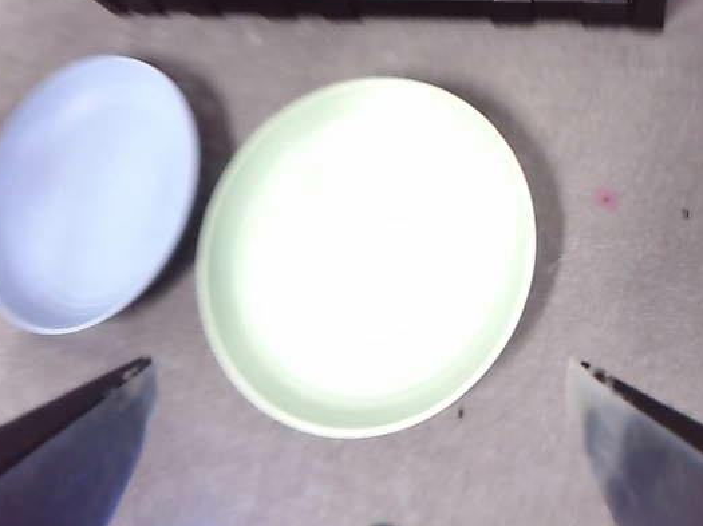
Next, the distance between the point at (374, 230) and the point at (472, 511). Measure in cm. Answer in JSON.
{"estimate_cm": 16.0}
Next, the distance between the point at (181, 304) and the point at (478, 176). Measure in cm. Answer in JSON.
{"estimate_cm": 20.9}
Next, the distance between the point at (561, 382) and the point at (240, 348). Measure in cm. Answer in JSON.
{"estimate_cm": 18.8}
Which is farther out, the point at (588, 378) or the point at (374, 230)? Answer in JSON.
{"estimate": "point at (374, 230)"}
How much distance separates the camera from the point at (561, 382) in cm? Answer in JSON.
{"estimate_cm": 29.5}
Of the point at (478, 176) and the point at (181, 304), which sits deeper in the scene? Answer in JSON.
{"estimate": "point at (181, 304)"}
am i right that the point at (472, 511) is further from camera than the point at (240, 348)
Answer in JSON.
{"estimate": false}
